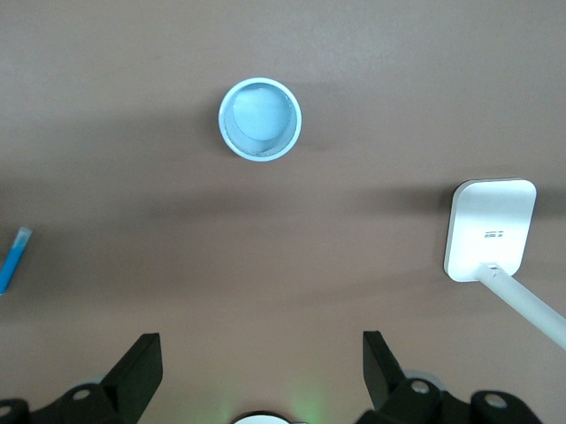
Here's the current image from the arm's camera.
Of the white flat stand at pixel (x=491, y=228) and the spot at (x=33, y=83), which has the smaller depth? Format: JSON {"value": "spot at (x=33, y=83)"}
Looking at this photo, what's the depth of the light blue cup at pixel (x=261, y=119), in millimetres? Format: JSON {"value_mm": 458}
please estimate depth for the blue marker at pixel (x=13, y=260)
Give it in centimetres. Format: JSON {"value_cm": 51.6}
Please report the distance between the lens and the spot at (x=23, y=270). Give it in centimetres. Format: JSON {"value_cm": 53.3}
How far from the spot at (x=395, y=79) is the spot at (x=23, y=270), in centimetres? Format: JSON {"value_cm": 62.5}
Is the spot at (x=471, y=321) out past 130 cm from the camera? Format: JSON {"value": false}
